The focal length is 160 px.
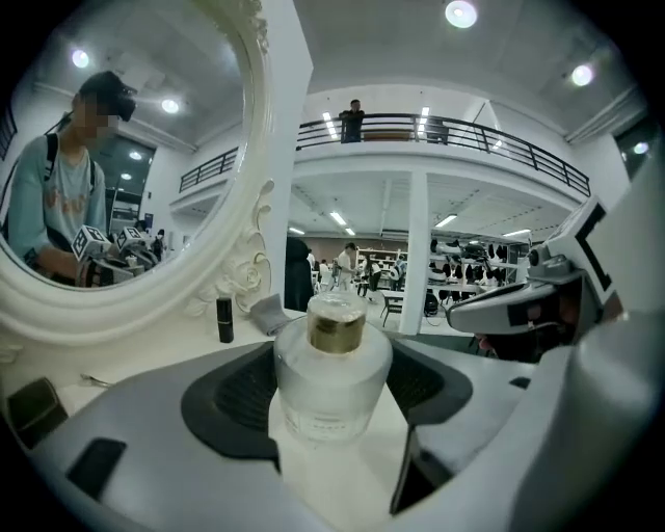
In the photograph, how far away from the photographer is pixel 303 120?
8.448 ft

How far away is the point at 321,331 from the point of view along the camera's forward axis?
0.064 m

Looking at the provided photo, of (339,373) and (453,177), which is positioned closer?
(339,373)

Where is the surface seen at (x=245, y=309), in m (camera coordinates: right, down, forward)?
(-0.185, 0.094, 0.302)

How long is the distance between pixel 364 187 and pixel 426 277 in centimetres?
208.3

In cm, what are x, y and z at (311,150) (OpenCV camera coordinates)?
(-36.6, -194.0, 229.4)

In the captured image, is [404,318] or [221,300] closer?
[221,300]

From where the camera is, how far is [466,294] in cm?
232.3

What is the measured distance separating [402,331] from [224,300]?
2597 millimetres

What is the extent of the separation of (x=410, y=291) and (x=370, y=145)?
2.319 m

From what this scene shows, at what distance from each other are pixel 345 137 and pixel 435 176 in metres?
1.721

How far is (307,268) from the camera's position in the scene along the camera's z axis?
1.220 metres

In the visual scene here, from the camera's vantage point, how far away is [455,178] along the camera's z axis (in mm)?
1934

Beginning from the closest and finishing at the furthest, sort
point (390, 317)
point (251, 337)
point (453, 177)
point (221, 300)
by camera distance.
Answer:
1. point (221, 300)
2. point (251, 337)
3. point (453, 177)
4. point (390, 317)

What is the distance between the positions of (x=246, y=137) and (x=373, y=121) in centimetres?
342.4

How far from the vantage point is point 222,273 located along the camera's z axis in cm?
24.7

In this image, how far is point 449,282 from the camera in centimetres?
225.0

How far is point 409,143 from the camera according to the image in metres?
1.916

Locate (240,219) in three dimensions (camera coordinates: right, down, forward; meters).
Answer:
(-0.175, -0.086, 0.267)

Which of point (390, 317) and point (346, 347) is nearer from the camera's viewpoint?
point (346, 347)

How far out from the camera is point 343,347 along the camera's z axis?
0.213ft

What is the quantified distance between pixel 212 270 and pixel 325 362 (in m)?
0.252

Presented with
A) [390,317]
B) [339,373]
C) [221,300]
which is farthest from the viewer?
[390,317]
